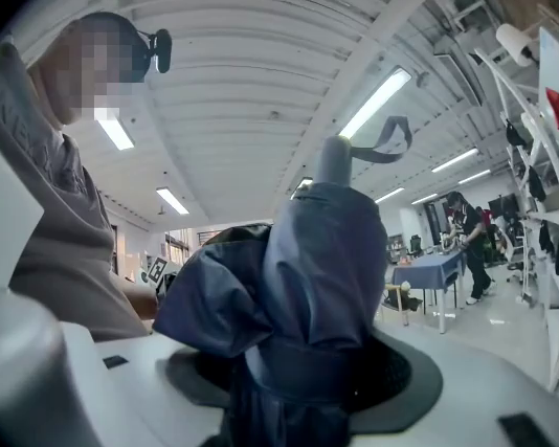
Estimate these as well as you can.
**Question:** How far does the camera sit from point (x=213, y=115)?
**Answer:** I'd say 67.0 inches.

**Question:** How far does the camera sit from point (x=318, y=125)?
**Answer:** I'd say 74.1 inches.

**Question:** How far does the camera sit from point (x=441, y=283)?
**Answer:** I'd say 37.9 inches.

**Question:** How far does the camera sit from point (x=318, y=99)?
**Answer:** I'd say 65.3 inches.

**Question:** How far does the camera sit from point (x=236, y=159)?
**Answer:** I'd say 101.5 inches.

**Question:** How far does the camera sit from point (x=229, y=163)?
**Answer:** I'd say 104.4 inches.

